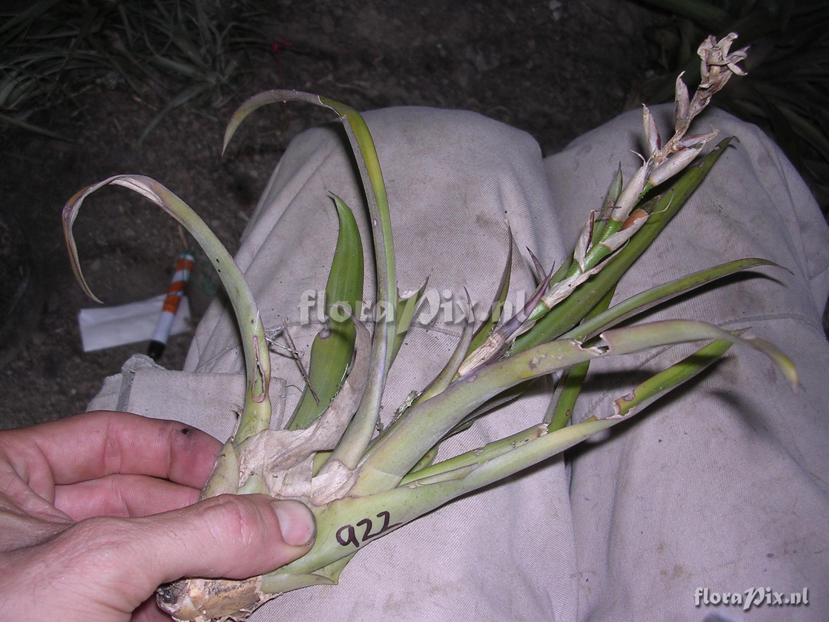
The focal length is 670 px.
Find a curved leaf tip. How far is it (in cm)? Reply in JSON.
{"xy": [261, 103], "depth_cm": 26.4}
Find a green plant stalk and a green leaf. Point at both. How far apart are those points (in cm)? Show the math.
Green plant stalk: pixel (494, 459), depth ≈ 26.1 cm
Green leaf: pixel (382, 255), depth ≈ 26.5 cm
Gap across the image ≈ 9.1 cm
Depth gap = 26.5 - 26.1 = 0.4 cm
Total distance = sqrt(gap across the image^2 + depth gap^2) = sqrt(9.1^2 + 0.4^2) = 9.1 cm
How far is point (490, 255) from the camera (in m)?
0.358
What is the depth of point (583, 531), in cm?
33.9
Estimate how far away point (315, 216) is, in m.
0.371
